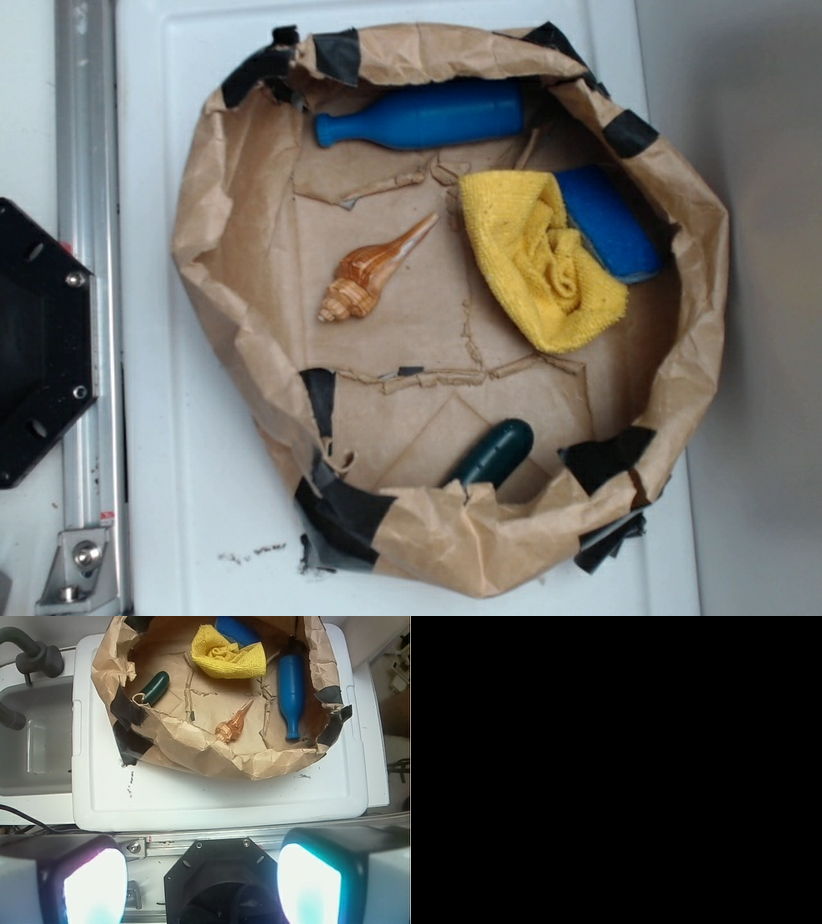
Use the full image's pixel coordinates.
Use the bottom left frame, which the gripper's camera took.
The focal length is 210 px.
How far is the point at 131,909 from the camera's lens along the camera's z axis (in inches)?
11.82

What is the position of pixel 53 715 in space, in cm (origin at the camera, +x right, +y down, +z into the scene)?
(-21.9, -8.9, 31.5)

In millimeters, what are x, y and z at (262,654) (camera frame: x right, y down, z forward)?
(78, -139, 241)

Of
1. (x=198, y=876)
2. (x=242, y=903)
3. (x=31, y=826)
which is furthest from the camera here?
(x=31, y=826)

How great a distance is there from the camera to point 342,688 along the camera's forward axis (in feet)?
0.95

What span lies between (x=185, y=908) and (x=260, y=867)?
4.13 inches

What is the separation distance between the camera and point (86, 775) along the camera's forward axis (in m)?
0.30

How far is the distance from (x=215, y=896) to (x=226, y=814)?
0.11 m

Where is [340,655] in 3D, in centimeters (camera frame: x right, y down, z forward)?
(21.4, -17.4, 29.1)

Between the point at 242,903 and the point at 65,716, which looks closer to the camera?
the point at 242,903

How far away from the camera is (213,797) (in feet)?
0.94

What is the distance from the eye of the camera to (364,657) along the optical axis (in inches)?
10.20

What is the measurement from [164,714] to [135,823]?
0.550ft

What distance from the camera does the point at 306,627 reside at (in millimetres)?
194

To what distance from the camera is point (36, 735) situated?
1.034ft

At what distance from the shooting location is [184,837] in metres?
0.28

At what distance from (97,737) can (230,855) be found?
0.797ft

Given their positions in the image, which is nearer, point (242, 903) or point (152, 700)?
point (242, 903)

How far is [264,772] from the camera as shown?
0.18m

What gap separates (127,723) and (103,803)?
14.5 centimetres

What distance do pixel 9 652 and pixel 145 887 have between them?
1.464ft

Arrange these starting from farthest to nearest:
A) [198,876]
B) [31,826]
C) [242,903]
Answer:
[31,826]
[198,876]
[242,903]
